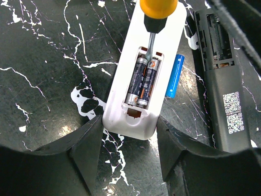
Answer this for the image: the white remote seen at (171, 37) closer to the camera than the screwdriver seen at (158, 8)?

no

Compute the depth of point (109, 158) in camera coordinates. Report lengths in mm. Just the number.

155

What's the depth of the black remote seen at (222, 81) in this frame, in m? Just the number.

0.158

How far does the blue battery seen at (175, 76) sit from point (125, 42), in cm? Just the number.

5.7

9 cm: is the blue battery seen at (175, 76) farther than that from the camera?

yes

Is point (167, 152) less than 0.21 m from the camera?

yes

